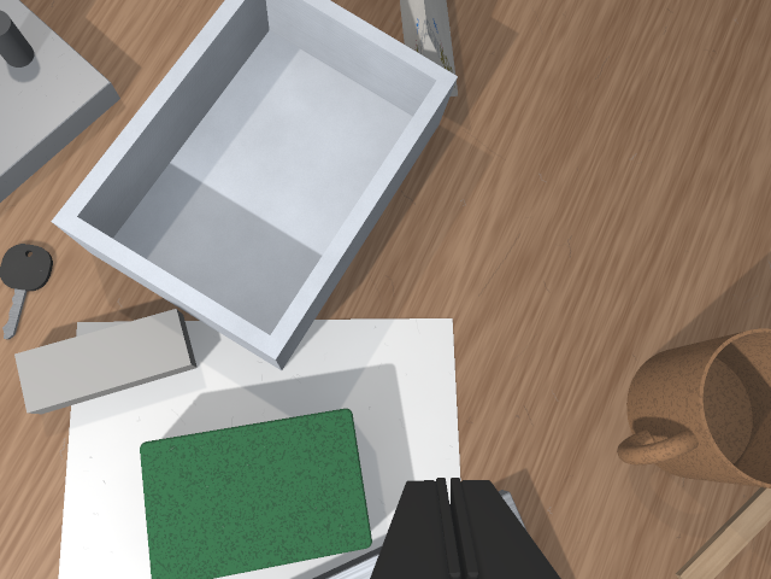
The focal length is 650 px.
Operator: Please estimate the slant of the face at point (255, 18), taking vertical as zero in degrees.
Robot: 0
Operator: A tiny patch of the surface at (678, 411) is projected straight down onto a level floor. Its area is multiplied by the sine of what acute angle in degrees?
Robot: 0
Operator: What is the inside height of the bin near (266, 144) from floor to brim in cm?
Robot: 5.1
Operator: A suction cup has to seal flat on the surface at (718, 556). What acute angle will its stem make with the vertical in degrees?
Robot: 0
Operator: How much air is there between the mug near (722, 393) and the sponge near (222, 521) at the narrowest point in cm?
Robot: 13.9
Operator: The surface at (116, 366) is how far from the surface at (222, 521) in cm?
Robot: 10.2
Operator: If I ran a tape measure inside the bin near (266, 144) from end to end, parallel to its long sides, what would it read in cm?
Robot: 16.9
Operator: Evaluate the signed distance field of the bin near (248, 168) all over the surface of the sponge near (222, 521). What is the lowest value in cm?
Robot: 2.8
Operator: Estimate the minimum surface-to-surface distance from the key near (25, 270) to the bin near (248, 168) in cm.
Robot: 2.2
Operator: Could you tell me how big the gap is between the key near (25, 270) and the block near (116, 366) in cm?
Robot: 1.6
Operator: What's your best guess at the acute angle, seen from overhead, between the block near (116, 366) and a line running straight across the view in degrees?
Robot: 18
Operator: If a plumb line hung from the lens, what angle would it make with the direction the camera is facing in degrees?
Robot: 14
